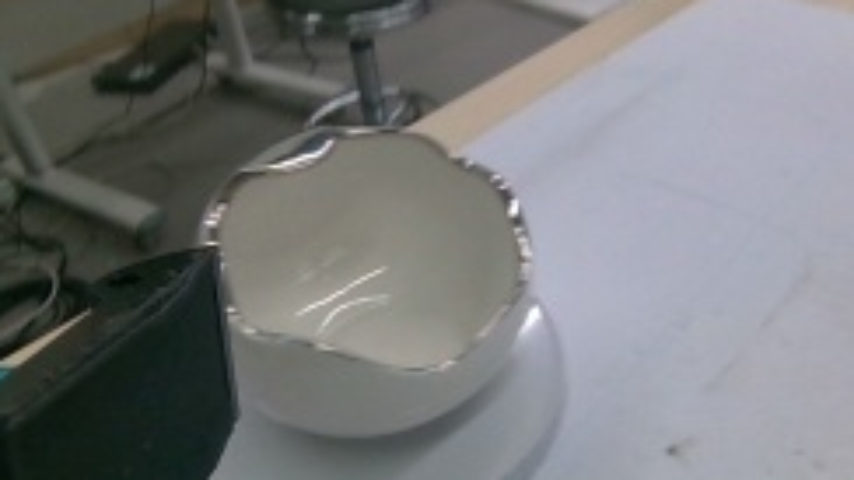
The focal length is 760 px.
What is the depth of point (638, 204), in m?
0.459
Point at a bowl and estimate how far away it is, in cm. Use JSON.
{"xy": [365, 229], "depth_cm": 35.1}
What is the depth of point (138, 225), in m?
1.549
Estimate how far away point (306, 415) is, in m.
0.277
